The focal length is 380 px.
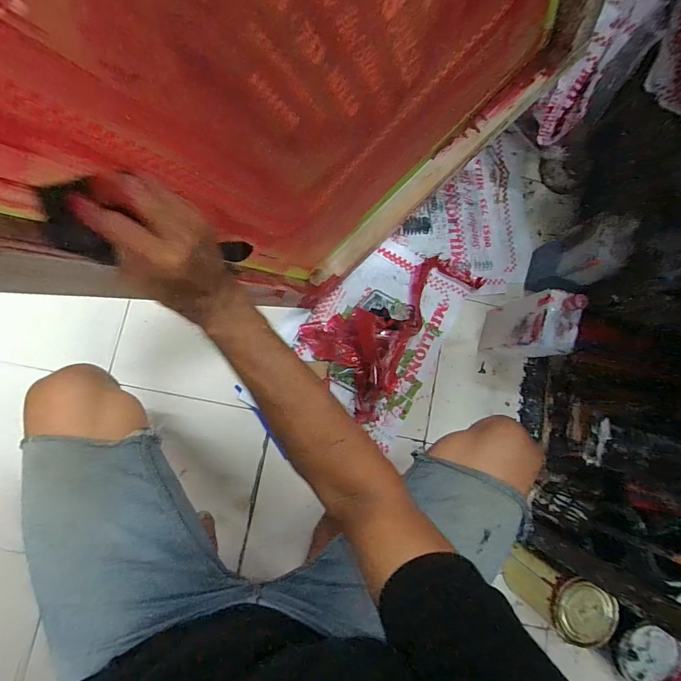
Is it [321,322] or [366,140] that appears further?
[321,322]

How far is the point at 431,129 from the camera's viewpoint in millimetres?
530

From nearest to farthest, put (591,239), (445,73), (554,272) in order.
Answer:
(445,73), (591,239), (554,272)

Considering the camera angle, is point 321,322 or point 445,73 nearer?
point 445,73

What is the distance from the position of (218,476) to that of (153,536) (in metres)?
0.263

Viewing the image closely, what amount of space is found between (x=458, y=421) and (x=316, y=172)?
0.533 metres

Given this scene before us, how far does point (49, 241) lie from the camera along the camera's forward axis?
0.269 meters

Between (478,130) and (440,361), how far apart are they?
1.315 feet

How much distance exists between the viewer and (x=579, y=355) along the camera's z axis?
69.3 centimetres

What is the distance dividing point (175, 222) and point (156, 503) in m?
0.342

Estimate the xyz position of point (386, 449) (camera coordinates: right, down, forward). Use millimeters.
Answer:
(87, 205, 716)

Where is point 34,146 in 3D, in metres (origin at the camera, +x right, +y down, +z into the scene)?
(-0.189, -0.120, 0.235)

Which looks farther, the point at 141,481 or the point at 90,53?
the point at 141,481

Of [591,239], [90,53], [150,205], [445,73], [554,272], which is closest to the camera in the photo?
[90,53]

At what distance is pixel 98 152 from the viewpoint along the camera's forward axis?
263mm

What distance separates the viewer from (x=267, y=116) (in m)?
0.332

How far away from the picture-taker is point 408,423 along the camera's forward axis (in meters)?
0.734

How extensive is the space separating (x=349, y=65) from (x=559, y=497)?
2.419 feet

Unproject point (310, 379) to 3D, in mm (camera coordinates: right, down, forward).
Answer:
(-29, 37, 367)

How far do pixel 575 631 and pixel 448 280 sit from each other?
2.011 ft

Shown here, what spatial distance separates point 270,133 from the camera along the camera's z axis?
1.142 feet

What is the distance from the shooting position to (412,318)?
0.737 m

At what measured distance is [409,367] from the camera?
2.456 ft
